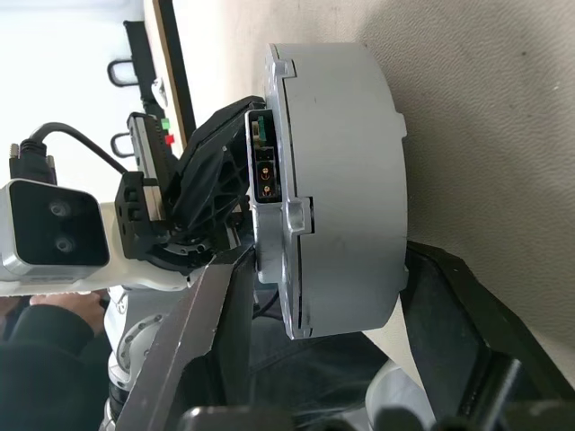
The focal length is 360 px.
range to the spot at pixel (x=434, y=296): 7.8 centimetres
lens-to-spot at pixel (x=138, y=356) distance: 25.2 centimetres
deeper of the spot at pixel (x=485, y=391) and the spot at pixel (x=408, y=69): the spot at pixel (x=408, y=69)
